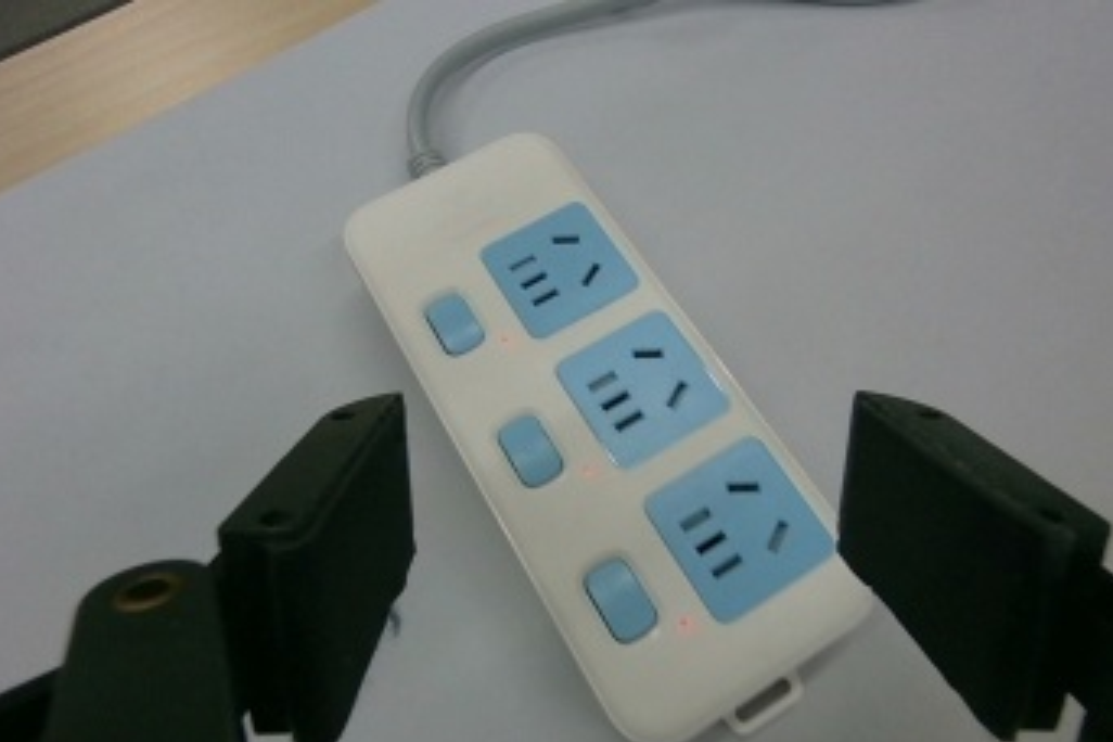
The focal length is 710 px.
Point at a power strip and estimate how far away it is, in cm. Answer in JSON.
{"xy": [655, 502], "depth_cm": 17.1}
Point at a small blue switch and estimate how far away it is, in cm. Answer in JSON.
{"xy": [613, 587], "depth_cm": 16.4}
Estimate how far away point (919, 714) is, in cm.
18.0
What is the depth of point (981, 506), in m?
0.07
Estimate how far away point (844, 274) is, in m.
0.23
